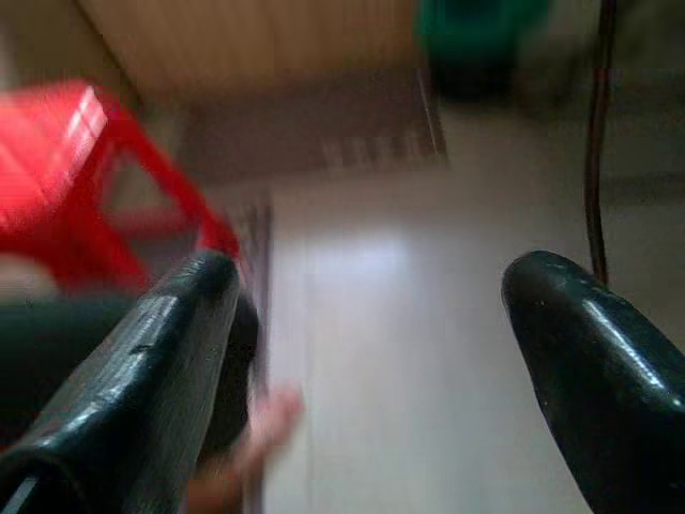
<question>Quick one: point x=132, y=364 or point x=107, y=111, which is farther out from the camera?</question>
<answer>Point x=107, y=111.</answer>
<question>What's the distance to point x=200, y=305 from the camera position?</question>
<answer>77 mm.</answer>
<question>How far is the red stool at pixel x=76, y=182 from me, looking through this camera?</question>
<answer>535 mm.</answer>
